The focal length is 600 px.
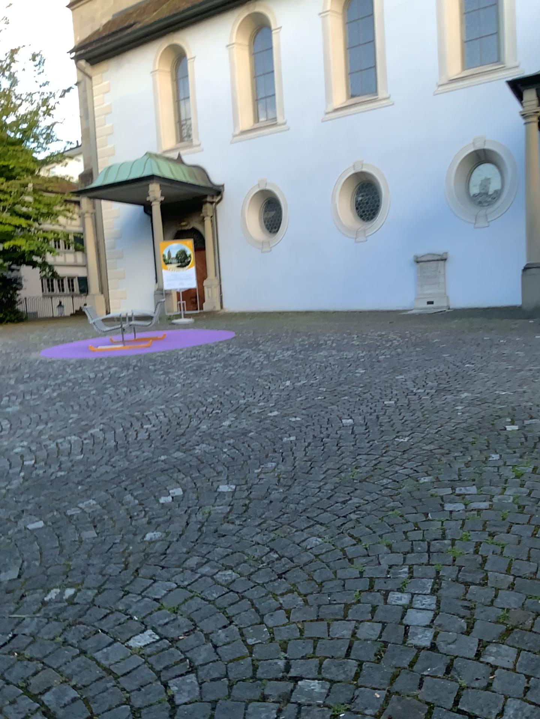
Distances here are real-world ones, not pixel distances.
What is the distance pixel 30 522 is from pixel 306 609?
179cm

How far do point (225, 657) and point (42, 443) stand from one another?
10.9 feet

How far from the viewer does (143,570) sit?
2.59 m

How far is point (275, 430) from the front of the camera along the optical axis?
4.69 meters

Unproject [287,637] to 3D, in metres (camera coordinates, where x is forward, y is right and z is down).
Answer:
(2.00, 0.06, 0.96)

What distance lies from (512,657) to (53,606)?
1679 mm

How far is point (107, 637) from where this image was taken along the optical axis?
2.12 meters

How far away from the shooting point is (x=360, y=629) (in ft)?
6.52

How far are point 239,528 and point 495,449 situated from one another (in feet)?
5.49

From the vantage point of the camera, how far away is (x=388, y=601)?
213 centimetres

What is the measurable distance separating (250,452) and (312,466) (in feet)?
1.94

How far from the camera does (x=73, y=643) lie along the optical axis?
211cm

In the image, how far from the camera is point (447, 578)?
223 centimetres

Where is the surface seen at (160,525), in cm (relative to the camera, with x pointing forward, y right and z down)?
(306, -55, 89)

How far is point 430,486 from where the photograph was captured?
317cm

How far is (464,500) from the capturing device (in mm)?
2920

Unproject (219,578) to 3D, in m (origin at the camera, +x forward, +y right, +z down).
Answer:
(2.44, -0.20, 0.93)
